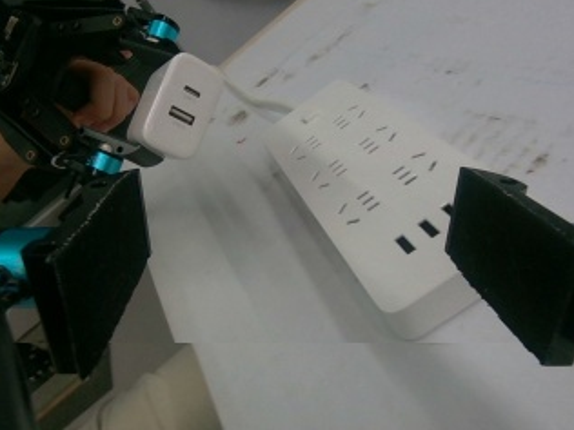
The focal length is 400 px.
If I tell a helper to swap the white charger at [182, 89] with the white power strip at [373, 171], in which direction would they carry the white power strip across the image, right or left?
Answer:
left
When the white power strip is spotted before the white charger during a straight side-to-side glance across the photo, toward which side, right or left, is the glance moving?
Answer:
left
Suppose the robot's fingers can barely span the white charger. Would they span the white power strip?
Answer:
no
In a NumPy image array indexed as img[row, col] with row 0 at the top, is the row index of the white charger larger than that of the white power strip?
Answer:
no
